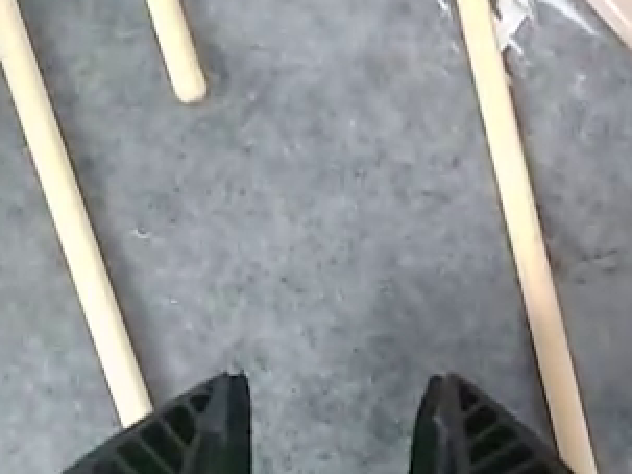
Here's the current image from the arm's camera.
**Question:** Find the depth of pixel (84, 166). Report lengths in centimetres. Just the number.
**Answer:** 17.3

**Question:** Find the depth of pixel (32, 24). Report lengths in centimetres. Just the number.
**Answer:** 17.4

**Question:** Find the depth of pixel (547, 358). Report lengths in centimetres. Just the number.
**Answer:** 17.0

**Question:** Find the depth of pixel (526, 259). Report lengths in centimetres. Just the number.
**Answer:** 17.1

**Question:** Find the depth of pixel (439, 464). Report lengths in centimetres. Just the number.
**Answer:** 12.1

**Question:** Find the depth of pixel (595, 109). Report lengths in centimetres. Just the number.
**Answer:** 17.6

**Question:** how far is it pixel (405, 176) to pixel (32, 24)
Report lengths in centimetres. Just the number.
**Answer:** 7.4

